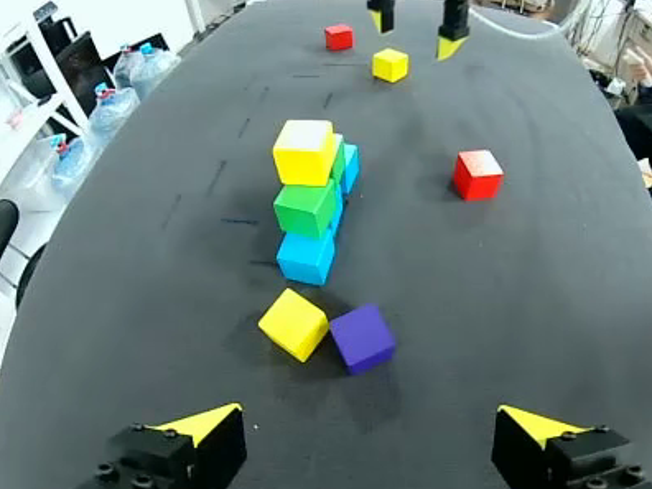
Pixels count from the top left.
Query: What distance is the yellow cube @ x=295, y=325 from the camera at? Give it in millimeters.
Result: Approx. 203 millimeters.
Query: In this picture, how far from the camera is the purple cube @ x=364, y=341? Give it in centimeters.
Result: Approx. 19.8 centimeters.
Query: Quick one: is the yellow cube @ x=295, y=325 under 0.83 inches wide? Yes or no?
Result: No.
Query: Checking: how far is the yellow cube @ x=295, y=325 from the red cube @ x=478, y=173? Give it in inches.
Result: Approx. 7.1 inches.
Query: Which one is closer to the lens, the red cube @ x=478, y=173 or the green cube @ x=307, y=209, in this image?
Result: The green cube.
